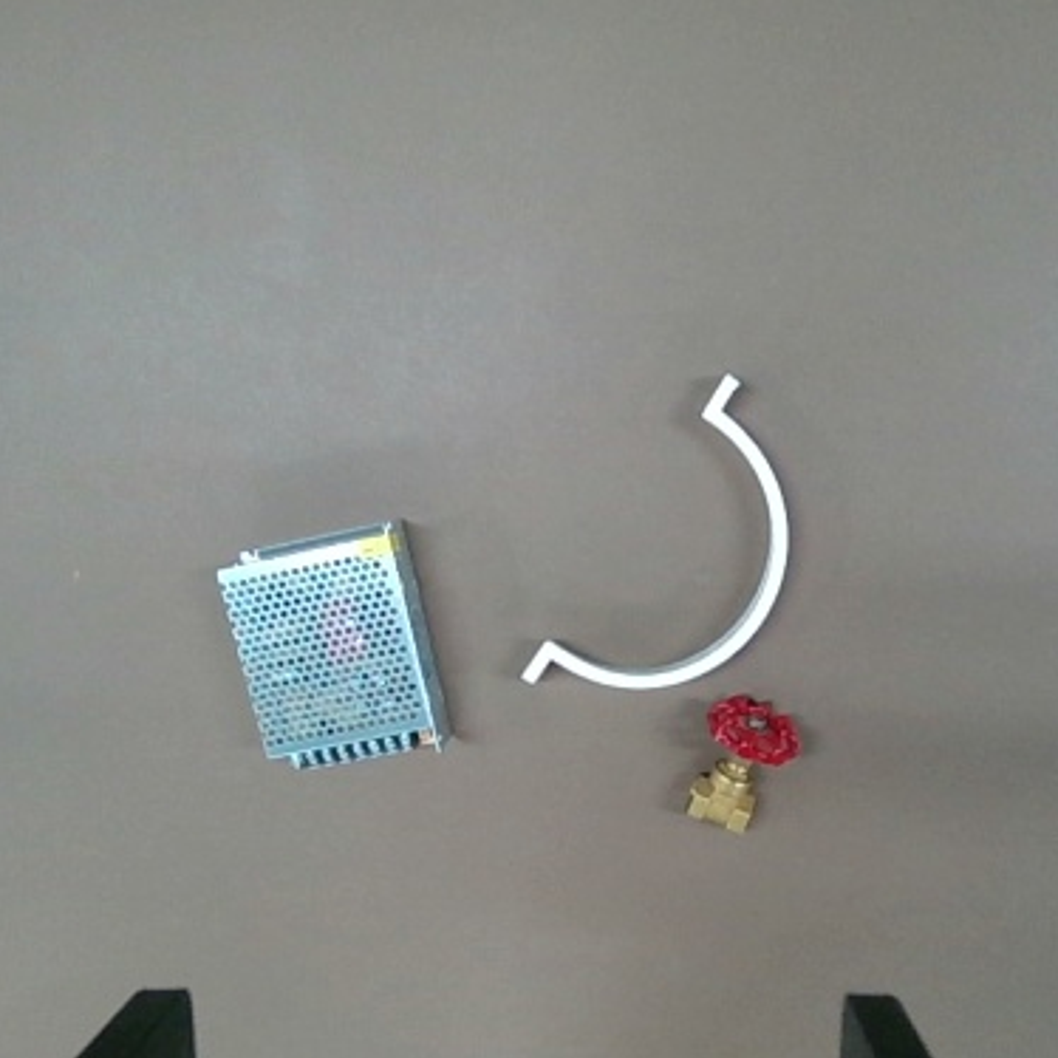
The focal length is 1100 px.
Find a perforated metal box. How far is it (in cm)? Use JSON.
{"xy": [329, 620], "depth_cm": 59.8}
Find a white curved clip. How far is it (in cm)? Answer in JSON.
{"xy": [555, 654], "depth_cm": 60.3}
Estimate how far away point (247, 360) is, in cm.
60.9
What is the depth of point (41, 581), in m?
0.64
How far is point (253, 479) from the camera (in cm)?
62.1
